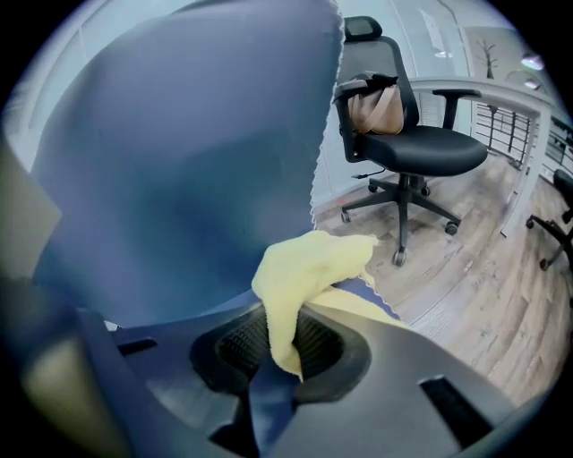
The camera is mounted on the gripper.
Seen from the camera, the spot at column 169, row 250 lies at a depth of 8.9 cm.
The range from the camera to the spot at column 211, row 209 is 8.7 cm.
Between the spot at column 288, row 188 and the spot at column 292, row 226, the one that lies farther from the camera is the spot at column 292, row 226.
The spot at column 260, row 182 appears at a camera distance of 9.0 cm.
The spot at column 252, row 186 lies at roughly 8.9 cm from the camera.
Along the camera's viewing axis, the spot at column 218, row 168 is 7.4 cm out.
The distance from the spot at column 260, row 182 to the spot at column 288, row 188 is 2.2 cm.
